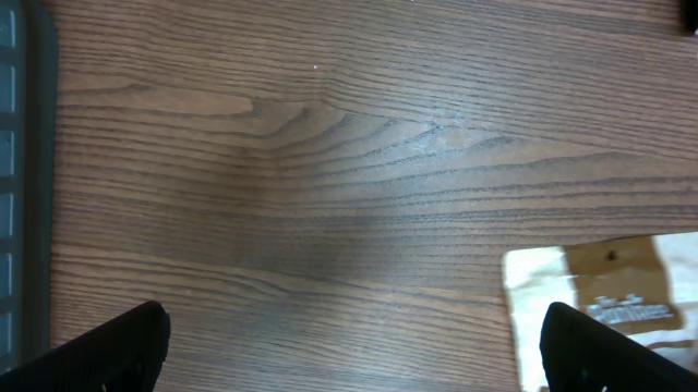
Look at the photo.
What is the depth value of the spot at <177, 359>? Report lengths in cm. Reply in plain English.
From the lens, the spot at <177, 359> is about 26.7 cm away.
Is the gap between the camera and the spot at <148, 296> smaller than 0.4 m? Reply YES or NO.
YES.
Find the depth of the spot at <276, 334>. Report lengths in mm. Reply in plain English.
From the viewpoint of this photo, the spot at <276, 334> is 267 mm away.
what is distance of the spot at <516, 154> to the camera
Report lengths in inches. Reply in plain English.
In camera coordinates, the spot at <516, 154> has a depth of 10.1 in.
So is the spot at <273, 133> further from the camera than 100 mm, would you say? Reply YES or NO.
YES.
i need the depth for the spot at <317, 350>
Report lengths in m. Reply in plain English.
The spot at <317, 350> appears at a camera distance of 0.269 m.
